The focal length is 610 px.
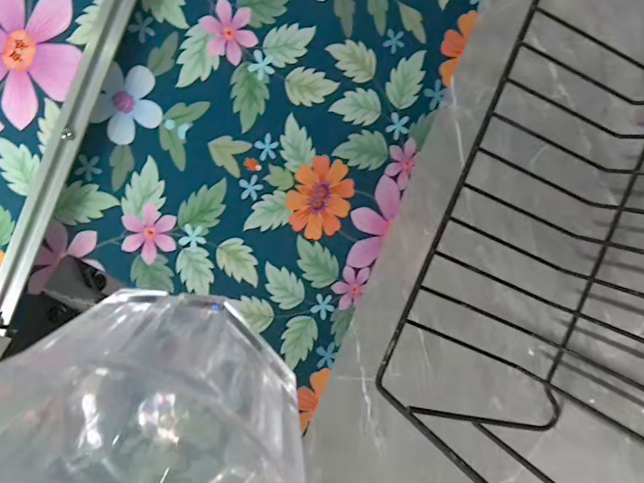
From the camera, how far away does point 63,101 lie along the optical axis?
685 mm

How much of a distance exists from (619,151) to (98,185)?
54.8cm

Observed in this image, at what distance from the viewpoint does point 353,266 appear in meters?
0.843

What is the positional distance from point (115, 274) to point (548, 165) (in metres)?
0.503

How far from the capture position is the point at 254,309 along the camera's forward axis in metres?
0.808

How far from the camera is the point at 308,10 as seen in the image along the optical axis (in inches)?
30.02

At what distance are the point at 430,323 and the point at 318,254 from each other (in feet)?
0.805

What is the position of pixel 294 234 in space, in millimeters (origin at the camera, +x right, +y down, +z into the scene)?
(-35, -9, 808)

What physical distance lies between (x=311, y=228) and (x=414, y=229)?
0.163 meters

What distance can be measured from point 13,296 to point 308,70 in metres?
0.433

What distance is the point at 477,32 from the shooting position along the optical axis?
73.5 centimetres

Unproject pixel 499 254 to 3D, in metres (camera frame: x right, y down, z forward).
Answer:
(0.162, 0.011, 0.560)

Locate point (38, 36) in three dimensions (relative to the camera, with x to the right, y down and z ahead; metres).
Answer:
(-0.310, -0.211, 0.666)

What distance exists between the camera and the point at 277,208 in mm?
795

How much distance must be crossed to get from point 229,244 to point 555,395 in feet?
1.480

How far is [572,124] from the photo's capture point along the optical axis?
536 millimetres

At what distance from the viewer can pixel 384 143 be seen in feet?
2.716

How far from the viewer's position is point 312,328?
840 mm
